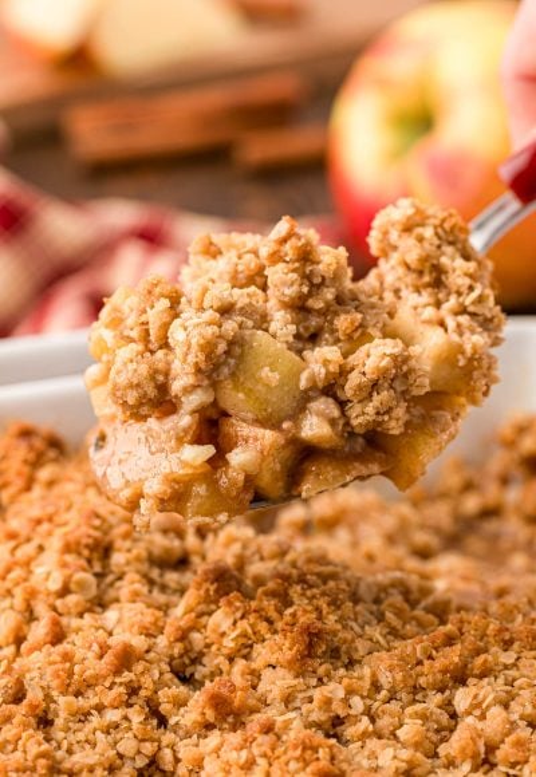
Measure the scoop of apple crisp near (291, 365) to the cinnamon stick near (180, 118), straight line. [cm] No need to be exact.
=> About 29 centimeters.
In this picture, how far from the camera is the scoop of apple crisp (cm)? No need to be exact.
=> About 40 centimeters.
What distance is the cinnamon stick near (180, 118) from the camera at (cm)? No need to be exact.
=> About 67 centimeters.
Which one is more distant from the lens: pixel (177, 170) or pixel (385, 497)?
=> Pixel (177, 170).
Which is the more faraway one, pixel (52, 283) or pixel (47, 133)?
=> Pixel (47, 133).
how far is pixel (47, 133) from pixel (52, 283) in real life
[cm] No need to be exact.
=> About 12 centimeters.
Estimate the real-world distance between pixel (385, 497) and pixel (177, 170). [cm] No need to be exact.
=> About 21 centimeters.
